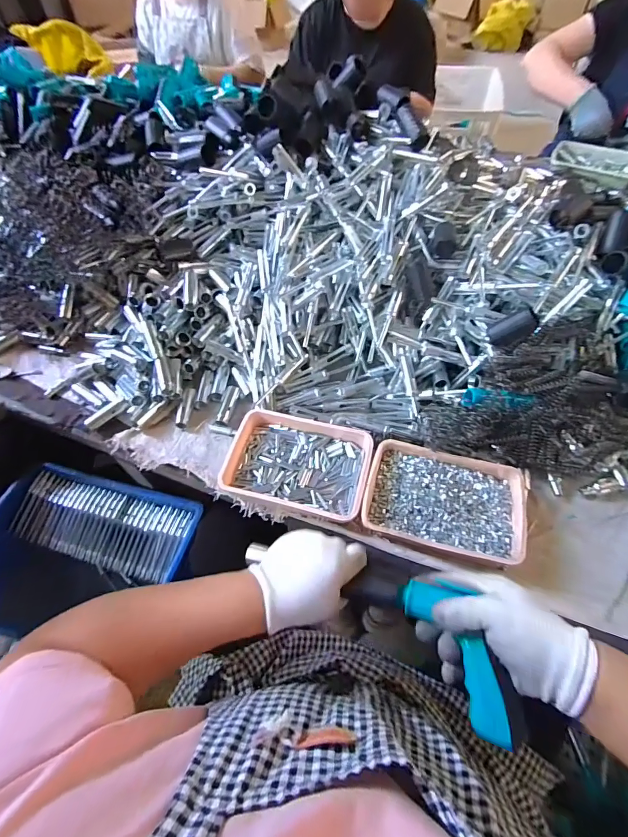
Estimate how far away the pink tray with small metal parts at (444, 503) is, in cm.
52.5
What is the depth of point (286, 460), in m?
0.54
